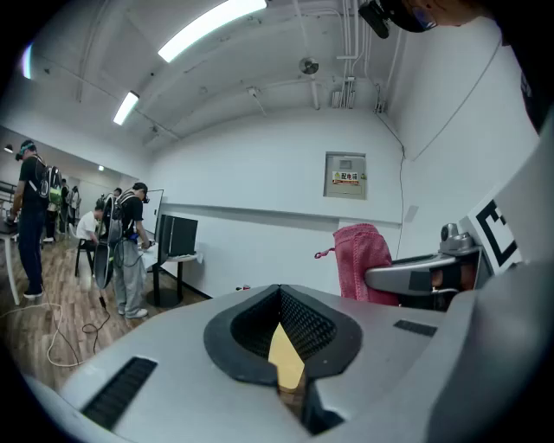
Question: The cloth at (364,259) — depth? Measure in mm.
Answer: Maybe 142 mm.

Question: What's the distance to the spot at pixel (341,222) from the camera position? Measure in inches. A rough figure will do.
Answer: Roughly 51 in from the viewpoint.

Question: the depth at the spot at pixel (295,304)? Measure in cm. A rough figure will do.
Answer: About 8 cm from the camera.

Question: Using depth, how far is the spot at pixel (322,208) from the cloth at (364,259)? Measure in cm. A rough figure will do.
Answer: Best guess: 124 cm.

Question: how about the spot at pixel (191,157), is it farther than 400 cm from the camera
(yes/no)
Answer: No.

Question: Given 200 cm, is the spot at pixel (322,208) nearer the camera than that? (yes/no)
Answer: Yes.

